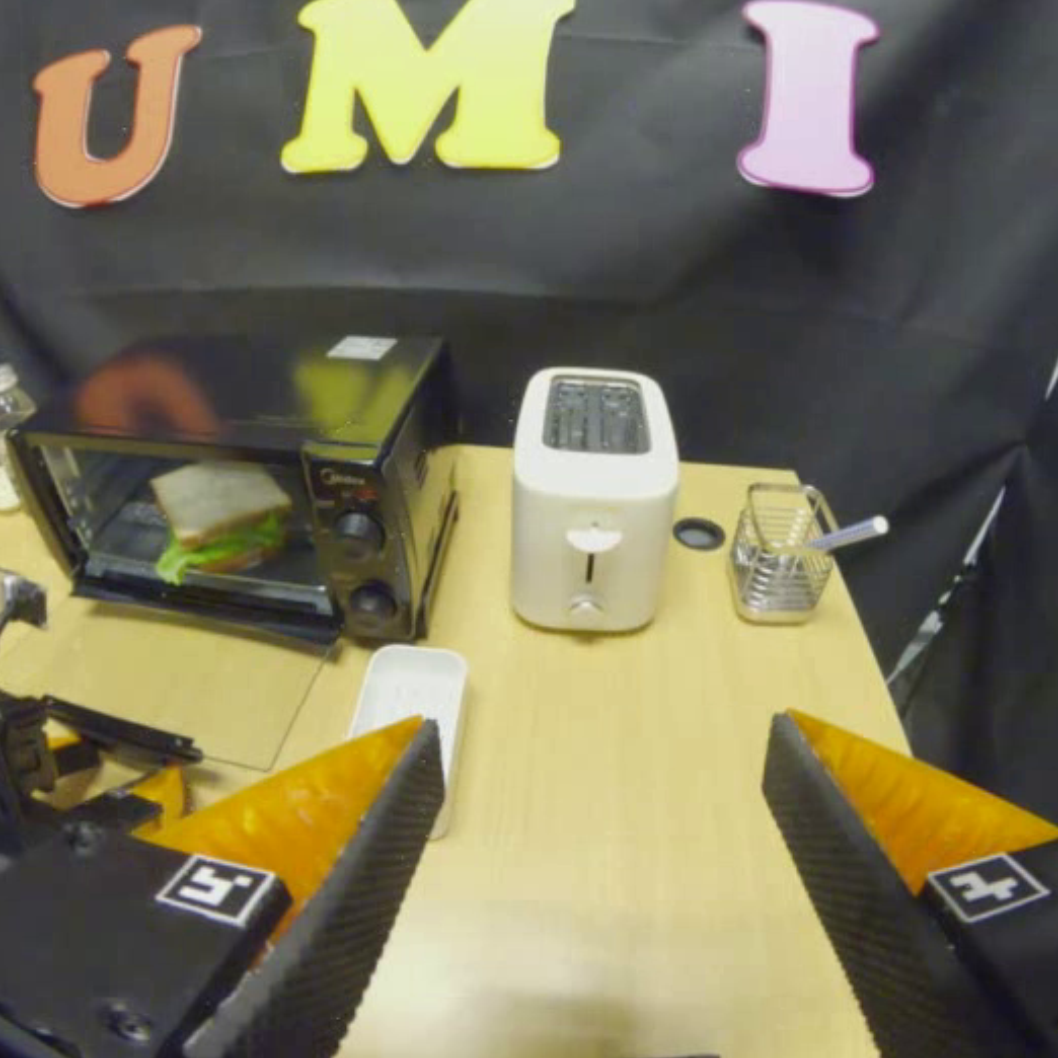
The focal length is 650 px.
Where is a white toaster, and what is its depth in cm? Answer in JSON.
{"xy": [594, 499], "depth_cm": 44.2}
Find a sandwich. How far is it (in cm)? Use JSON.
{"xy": [223, 505], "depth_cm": 46.1}
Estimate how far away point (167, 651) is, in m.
0.442
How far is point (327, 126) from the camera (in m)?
0.668
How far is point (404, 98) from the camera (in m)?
0.653
